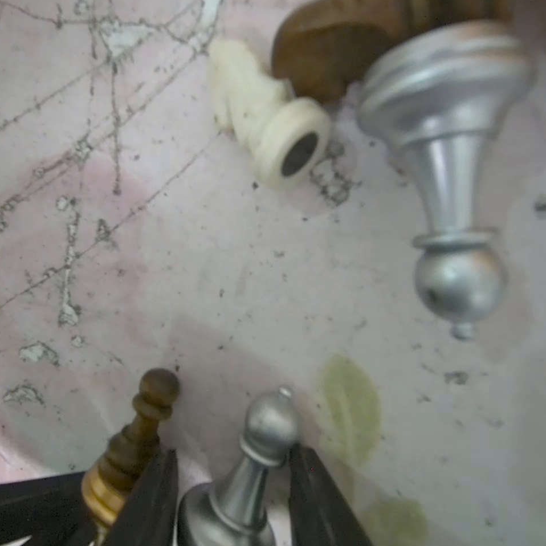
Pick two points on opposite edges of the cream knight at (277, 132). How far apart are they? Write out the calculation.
Real size ≈ 3.0 cm
Edge pixels: (209, 76), (315, 163)
Size in pixels = √((315 - 209)² + (163 - 76)²) = 137 px
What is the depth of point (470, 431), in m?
0.08
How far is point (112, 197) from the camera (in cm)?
10.8
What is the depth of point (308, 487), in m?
0.08
